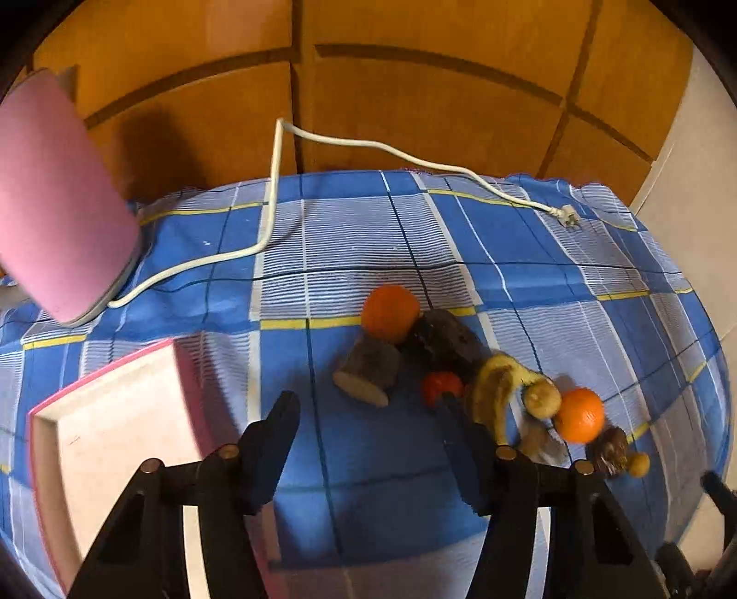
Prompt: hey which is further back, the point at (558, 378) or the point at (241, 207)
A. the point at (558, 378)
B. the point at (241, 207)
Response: B

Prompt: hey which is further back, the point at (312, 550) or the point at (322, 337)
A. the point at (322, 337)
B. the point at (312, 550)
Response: A

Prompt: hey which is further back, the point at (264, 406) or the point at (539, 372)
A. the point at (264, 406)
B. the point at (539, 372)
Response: B

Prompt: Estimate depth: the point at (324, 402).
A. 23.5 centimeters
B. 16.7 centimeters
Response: B

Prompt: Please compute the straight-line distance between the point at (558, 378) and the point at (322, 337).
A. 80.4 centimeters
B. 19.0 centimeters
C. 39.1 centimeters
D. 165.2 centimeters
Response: B

